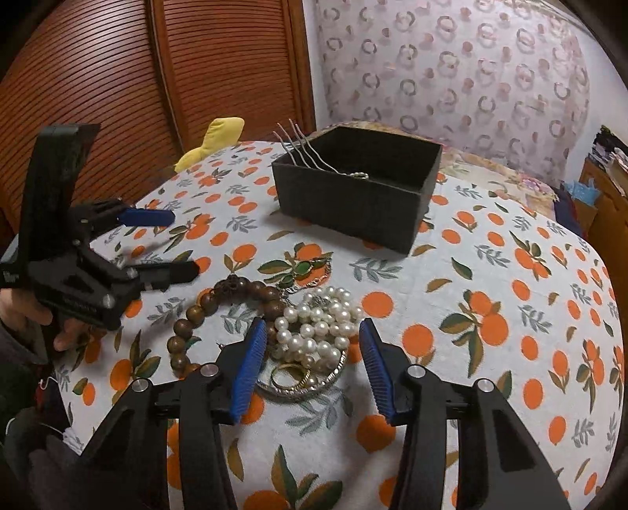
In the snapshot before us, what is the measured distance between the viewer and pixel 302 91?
1.093 metres

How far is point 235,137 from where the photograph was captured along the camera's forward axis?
582 mm

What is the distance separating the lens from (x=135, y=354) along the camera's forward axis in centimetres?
13.9

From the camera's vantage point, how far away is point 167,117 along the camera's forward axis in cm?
63.5

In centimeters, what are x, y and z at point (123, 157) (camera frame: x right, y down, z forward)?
(-63.1, -35.8, 56.0)

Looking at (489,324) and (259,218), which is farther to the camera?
(259,218)

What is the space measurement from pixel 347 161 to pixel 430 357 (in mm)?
242

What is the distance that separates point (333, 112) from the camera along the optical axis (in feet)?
6.391

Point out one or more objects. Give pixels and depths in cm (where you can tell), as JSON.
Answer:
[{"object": "silver bangle", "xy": [315, 389]}, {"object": "wooden slatted door", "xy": [118, 79]}, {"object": "white pearl strand", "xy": [318, 326]}, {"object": "orange-print tablecloth", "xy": [491, 353], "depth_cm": 11.6}, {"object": "gold ring", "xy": [289, 377]}, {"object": "metal hair comb", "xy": [302, 149], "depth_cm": 22.0}]

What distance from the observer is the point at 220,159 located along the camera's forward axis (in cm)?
38.2

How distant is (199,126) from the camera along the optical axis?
72.9 centimetres

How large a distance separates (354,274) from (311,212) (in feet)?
0.235

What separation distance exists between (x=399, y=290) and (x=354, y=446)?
106mm

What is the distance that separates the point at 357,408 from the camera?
0.111 m

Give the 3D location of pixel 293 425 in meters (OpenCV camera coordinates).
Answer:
(-0.010, 0.085, 0.107)

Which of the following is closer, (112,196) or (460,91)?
(112,196)

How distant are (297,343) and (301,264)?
80 millimetres

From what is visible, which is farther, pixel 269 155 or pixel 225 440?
pixel 269 155
